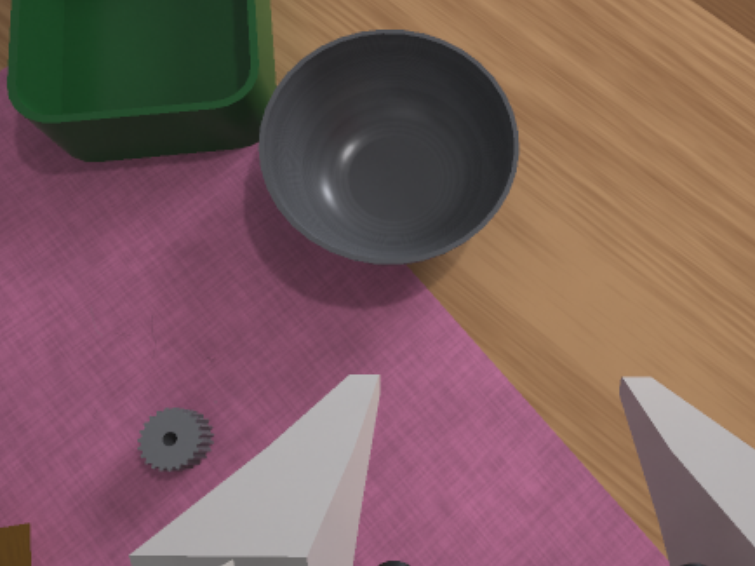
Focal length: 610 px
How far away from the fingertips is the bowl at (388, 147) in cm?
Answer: 29.5 cm.
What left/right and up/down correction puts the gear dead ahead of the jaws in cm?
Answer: Left 17.3 cm and down 13.4 cm.
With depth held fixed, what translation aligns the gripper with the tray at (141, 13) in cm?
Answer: Left 23.1 cm and up 8.3 cm.
